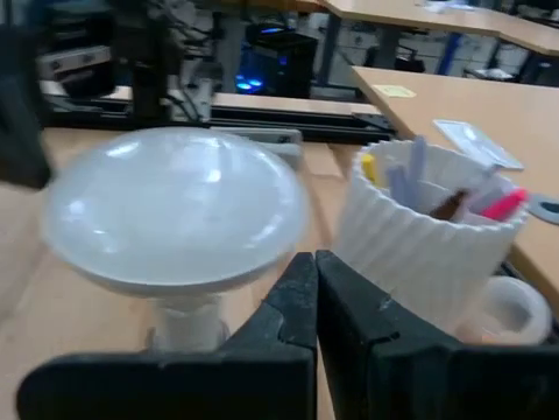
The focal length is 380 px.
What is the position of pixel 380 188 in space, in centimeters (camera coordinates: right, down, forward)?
(7.7, -1.7, 28.9)

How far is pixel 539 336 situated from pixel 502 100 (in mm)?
813

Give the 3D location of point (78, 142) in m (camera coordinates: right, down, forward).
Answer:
(-0.264, -0.088, 0.490)

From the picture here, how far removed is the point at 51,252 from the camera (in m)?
0.329

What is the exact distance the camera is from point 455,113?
0.791 m

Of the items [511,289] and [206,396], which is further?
[511,289]

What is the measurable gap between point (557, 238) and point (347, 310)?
500 millimetres

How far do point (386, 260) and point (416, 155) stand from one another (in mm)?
94

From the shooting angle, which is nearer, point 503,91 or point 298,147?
point 298,147

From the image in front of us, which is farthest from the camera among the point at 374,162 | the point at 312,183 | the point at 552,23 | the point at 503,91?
the point at 552,23

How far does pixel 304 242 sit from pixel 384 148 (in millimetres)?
130

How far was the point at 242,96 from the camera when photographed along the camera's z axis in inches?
27.17

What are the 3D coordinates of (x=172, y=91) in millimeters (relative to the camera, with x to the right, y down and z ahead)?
(-151, -167, 529)

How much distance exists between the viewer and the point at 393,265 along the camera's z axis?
9.73 inches

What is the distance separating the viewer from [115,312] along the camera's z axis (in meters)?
0.287

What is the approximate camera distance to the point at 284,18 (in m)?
2.410

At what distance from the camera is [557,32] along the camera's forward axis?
246.9cm

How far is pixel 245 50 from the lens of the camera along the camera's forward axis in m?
2.252

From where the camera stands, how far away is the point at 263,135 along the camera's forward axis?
0.506m

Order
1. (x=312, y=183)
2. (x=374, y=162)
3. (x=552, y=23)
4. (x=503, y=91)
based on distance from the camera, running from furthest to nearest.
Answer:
(x=552, y=23)
(x=503, y=91)
(x=312, y=183)
(x=374, y=162)

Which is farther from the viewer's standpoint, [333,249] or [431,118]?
[431,118]

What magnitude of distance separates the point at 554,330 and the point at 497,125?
1.878 feet

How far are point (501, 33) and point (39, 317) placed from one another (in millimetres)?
2553
